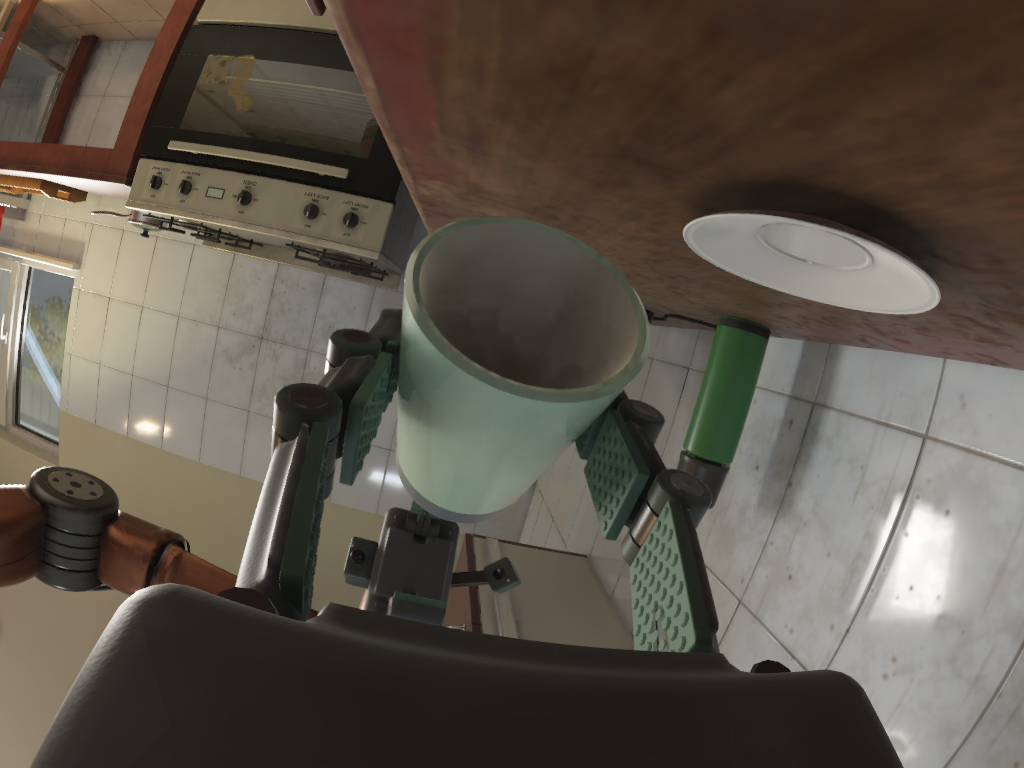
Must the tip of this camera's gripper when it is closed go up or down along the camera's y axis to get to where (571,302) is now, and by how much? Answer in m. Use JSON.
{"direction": "up", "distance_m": 0.029}

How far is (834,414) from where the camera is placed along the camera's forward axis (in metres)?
0.558

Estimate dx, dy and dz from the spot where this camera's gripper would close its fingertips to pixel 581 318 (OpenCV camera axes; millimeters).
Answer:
(29, -23, -3)

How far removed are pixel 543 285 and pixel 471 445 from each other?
63 millimetres

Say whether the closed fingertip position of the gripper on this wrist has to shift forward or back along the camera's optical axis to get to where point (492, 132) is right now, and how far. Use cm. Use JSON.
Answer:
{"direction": "forward", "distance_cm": 6.8}

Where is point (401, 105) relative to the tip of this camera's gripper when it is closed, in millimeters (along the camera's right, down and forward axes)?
(-50, -142, 54)

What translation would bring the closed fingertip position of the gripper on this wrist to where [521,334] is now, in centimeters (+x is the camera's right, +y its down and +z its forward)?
(1.0, -2.0, 1.6)

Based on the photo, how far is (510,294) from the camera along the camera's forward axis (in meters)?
0.174

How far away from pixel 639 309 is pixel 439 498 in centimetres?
9.5

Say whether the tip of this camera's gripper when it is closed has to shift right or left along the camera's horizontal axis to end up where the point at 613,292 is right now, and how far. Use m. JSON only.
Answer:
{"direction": "right", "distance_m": 0.038}

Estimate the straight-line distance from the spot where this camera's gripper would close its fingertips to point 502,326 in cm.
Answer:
2.8

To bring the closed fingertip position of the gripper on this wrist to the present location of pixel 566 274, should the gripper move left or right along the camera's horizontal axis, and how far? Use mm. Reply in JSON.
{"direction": "right", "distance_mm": 24}

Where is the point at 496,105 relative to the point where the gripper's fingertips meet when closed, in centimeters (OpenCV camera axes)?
(-0.1, -12.6, 3.2)

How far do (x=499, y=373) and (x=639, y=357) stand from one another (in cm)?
8.3

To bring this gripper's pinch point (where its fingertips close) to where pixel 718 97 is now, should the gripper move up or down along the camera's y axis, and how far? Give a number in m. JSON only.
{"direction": "up", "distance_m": 0.098}

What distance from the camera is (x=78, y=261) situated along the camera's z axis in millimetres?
1649

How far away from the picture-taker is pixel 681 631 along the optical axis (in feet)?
0.265

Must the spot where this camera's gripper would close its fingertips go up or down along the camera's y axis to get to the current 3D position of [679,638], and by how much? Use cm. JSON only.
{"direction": "down", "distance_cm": 4.4}

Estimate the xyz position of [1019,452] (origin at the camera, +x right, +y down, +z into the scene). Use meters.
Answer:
(0.451, 0.061, 0.283)

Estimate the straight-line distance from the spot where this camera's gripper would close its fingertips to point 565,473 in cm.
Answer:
154.5
